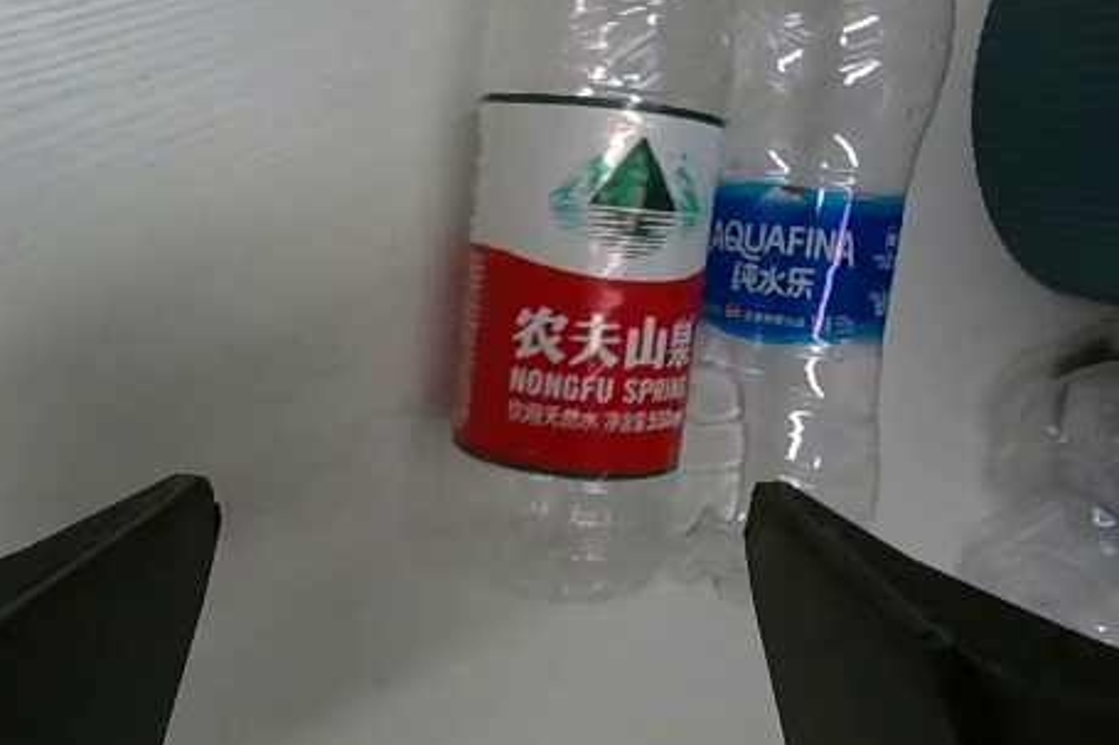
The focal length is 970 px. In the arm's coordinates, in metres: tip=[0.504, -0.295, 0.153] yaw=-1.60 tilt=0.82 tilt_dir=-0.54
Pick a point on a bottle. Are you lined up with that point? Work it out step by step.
Bottle: pixel (613, 3)
Where the gripper would land if it went straight down: (273, 370)
Gap right in the image ≈ 0.072 m
Gap up in the image ≈ 0.091 m
Image right, in the arm's axes = (cos(yaw), sin(yaw)) = (cos(-1.60), sin(-1.60)) = (-0.029, -1.000)
Image up, in the arm's axes = (-sin(yaw), cos(yaw)) = (1.000, -0.029)
Move = gap right × image right + gap up × image up = 0.072 × (-0.029, -1.000) + 0.091 × (1.000, -0.029) = (0.089, -0.075) m
Goal = tip + move = (0.504, -0.295) + (0.089, -0.075) = (0.593, -0.370) m
Length of the move = √(0.089² + (-0.075)²) = 0.116 m
Lined up (within 0.02 m)? 0.116 ≥ 0.02, so no
